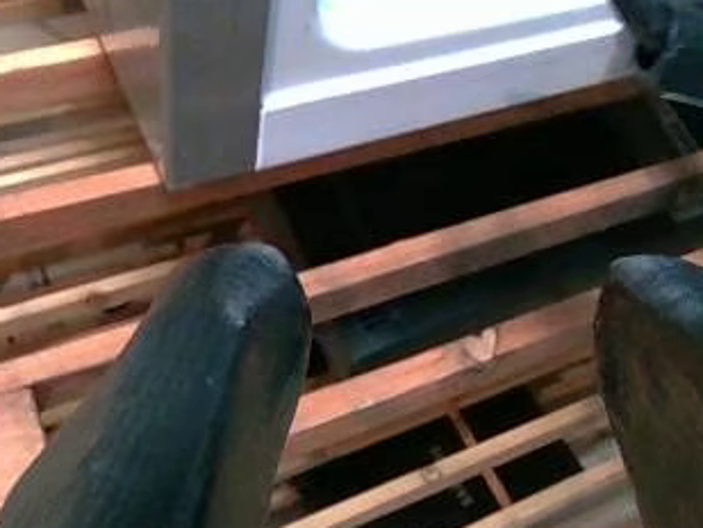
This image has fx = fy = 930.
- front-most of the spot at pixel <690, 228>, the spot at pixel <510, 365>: The spot at pixel <510, 365>.
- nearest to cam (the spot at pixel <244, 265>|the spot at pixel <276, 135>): The spot at pixel <244, 265>.
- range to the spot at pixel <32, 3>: 28.0 centimeters.
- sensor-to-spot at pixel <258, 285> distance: 8.7 centimeters.
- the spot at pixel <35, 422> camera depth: 19.1 centimeters.
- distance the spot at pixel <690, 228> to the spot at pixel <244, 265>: 21.5 centimeters.
